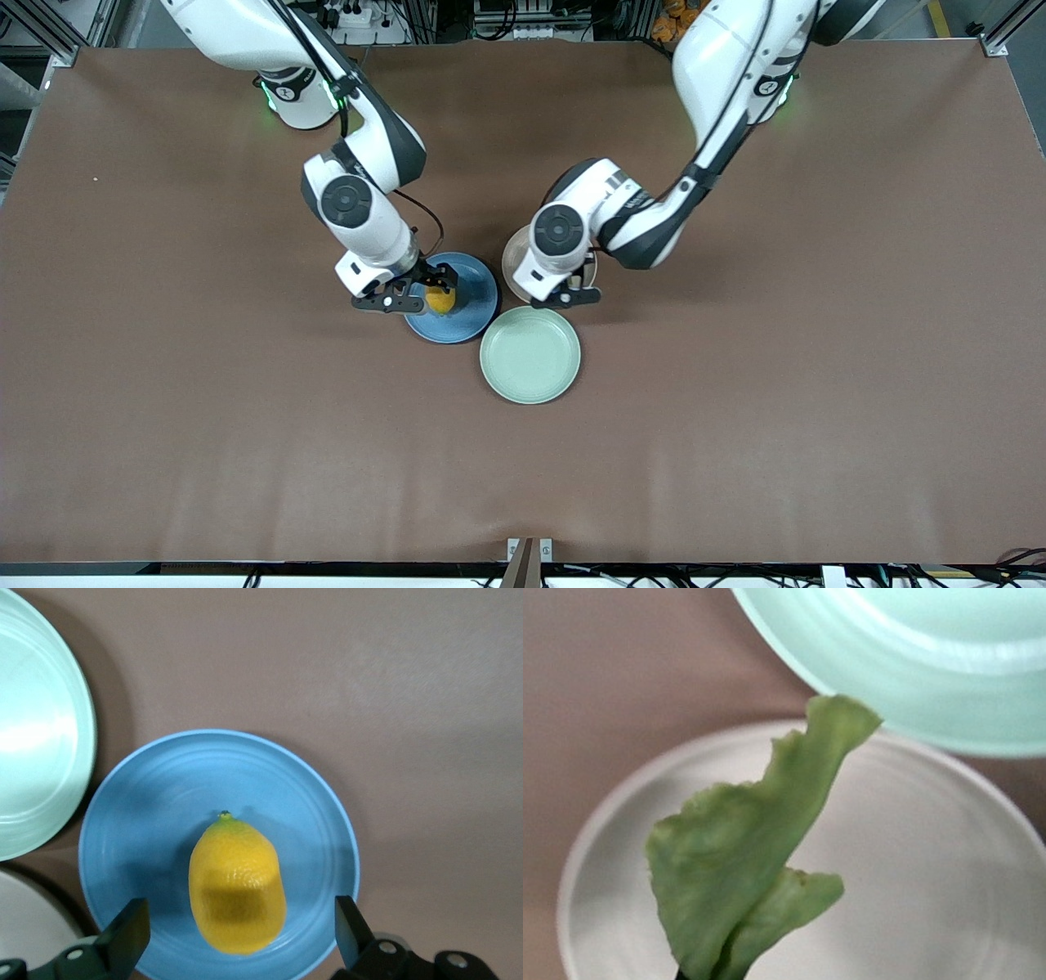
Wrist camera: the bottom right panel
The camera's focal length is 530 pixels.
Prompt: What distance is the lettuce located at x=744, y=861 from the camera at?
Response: approximately 12.3 cm

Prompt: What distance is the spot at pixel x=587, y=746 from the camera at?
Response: approximately 20.4 cm

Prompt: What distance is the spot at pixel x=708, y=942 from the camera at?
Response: approximately 12.5 cm

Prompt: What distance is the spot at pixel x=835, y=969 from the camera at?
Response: approximately 23.4 cm

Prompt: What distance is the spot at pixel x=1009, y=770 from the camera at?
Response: approximately 20.2 cm

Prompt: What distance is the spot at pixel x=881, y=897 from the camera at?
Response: approximately 21.9 cm

